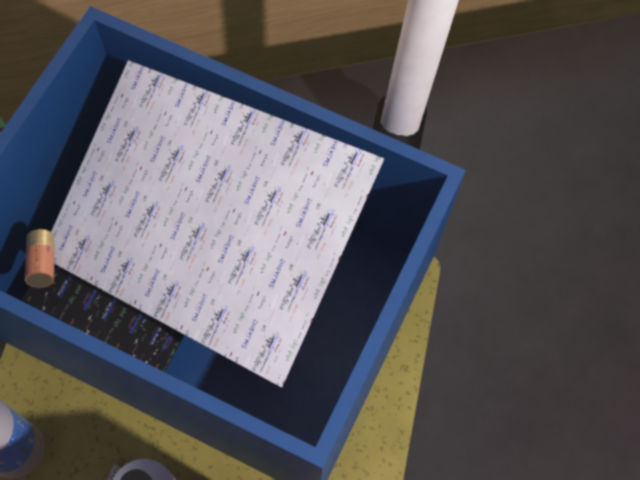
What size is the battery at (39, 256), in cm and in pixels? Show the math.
True span ≈ 5.5 cm
Opposite edges: (39, 287), (40, 230)
Apparent span = sqrt((40 - 39)^2 + (287 - 230)^2) = 57 px
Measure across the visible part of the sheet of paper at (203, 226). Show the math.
True span ≈ 20.9 cm
Opposite edges: (161, 321), (255, 110)
Apparent span = sqrt((255 - 161)^2 + (321 - 110)^2) = 231 px
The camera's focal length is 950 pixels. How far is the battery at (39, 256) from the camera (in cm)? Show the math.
Distance = focal length * true span / apparent span = 950 * 5.5 / 57 = 91.7 cm
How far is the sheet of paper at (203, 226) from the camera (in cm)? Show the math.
Distance = focal length * true span / apparent span = 950 * 20.9 / 231 = 86.0 cm
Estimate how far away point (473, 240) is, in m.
1.083
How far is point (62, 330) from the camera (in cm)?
80.3
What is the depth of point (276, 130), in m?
0.842
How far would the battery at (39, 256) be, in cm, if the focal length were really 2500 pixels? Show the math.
Distance = focal length * true span / apparent span = 2500 * 5.5 / 57 = 241.2 cm
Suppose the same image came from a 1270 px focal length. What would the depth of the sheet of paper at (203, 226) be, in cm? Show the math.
Distance = focal length * true span / apparent span = 1270 * 20.9 / 231 = 114.9 cm
